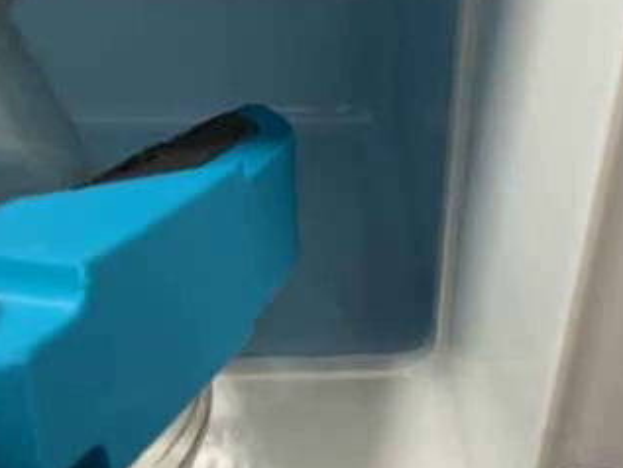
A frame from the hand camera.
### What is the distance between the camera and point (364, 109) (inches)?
12.9 in.

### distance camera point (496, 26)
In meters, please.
0.153 m.

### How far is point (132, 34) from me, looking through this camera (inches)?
12.6 in.

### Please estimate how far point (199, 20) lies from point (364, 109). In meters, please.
0.067 m.

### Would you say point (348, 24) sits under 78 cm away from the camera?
Yes.

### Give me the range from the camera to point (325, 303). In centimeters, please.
24.6 cm.

